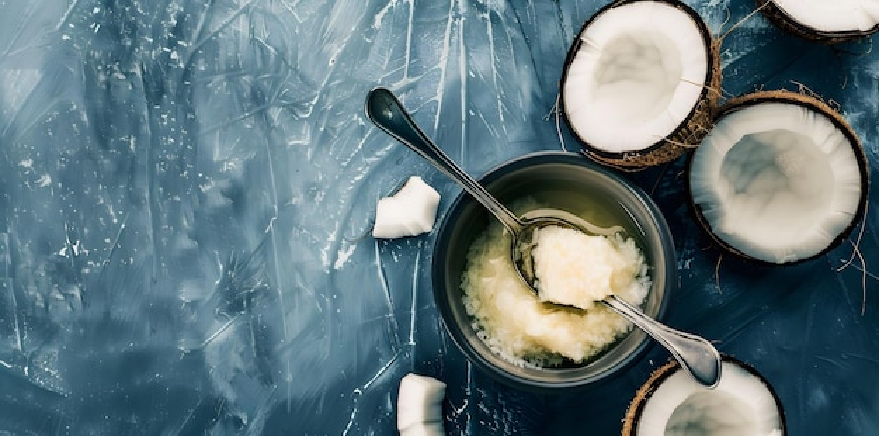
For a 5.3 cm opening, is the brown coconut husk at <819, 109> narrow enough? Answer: no
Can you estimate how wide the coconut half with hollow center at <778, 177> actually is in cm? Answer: A grasp on the coconut half with hollow center at <778, 177> requires a jaw opening of about 10.4 cm.
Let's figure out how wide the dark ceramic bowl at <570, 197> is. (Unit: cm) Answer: Width-wise, the dark ceramic bowl at <570, 197> comes in at 13.7 cm.
